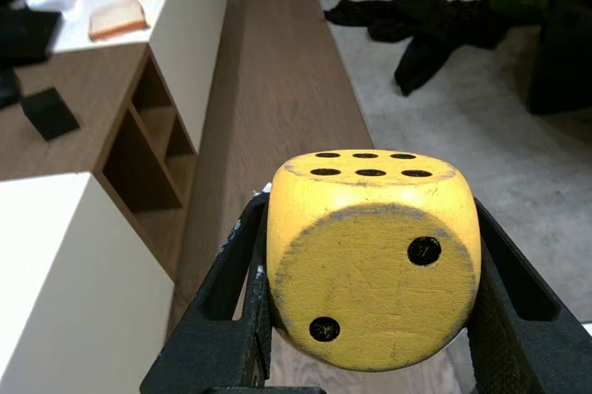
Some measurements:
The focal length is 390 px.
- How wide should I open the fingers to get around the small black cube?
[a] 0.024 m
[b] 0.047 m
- [b]
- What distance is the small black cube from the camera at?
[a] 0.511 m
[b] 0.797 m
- [a]
